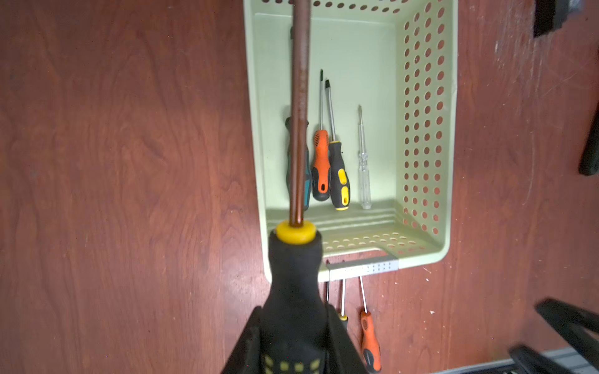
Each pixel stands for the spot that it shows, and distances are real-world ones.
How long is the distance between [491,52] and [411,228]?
0.943 feet

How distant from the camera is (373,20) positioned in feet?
0.911

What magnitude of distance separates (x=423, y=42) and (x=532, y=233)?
378mm

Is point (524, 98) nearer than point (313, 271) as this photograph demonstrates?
No

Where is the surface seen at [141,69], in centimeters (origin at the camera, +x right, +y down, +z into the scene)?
(-17.8, -12.9, 24.1)

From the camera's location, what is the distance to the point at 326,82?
0.274 metres

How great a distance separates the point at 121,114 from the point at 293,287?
0.935 ft

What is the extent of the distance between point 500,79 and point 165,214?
52.4 centimetres

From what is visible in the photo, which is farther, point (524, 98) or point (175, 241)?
point (524, 98)

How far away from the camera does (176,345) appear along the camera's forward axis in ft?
0.916

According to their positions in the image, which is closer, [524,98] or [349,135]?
[349,135]

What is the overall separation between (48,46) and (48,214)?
0.563 ft

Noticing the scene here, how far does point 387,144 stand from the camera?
0.993 feet

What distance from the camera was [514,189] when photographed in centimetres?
35.5

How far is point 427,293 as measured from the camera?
13.54 inches

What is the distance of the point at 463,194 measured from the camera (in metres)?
0.336

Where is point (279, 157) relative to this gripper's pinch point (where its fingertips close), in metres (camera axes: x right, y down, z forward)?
(-0.022, -0.090, 0.180)

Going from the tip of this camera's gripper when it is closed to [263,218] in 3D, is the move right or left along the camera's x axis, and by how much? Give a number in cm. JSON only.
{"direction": "left", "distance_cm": 3.1}

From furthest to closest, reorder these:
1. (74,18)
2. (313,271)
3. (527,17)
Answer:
1. (527,17)
2. (74,18)
3. (313,271)

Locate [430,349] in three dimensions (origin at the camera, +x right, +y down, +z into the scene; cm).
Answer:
(22.9, 25.7, 35.7)

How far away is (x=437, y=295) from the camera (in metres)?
0.348

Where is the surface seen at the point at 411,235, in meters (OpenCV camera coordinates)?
(0.156, 0.058, 0.285)

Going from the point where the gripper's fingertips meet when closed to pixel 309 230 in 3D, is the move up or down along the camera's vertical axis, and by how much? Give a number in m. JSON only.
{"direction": "up", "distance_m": 0.036}

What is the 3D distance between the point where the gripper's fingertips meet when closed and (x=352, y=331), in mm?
291

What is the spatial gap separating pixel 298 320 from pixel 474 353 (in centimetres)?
50.1

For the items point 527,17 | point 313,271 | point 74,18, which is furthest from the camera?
point 527,17

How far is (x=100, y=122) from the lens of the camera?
238 mm
